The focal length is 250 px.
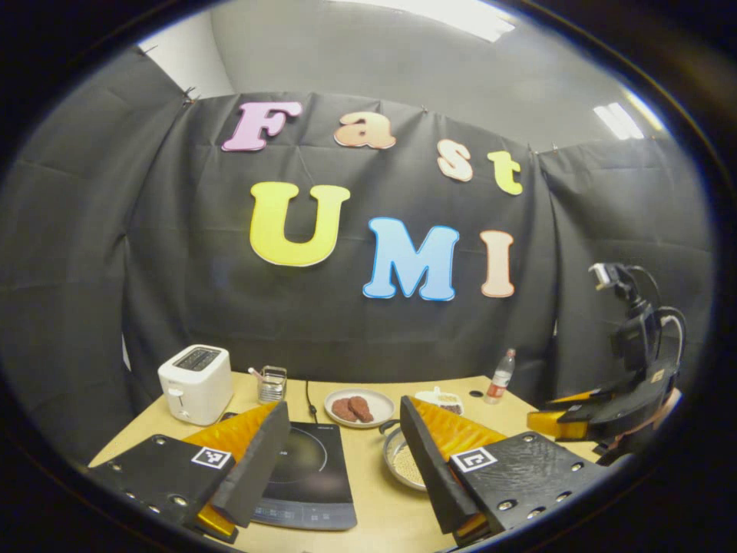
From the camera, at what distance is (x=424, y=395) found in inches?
29.12

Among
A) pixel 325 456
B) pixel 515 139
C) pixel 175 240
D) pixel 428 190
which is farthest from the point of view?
pixel 515 139

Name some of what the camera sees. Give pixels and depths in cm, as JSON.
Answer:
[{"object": "pot", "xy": [401, 460], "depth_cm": 39.7}]

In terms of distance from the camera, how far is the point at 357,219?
86.1 centimetres

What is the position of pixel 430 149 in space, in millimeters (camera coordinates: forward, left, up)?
(931, -285, 637)

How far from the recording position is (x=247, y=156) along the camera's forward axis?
2.455ft

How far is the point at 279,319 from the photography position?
0.801 meters

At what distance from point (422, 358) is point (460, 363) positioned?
0.626 ft

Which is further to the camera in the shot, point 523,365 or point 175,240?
point 523,365

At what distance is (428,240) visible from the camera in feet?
3.002

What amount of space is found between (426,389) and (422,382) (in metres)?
0.067

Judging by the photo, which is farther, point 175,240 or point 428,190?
point 428,190

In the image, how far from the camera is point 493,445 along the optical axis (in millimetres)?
70

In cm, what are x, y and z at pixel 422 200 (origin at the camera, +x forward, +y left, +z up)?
(91.6, -21.8, 33.9)

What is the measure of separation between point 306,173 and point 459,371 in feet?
3.628

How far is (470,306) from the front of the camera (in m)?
0.959

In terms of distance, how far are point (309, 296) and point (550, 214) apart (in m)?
1.349

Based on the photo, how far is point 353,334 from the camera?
2.849ft
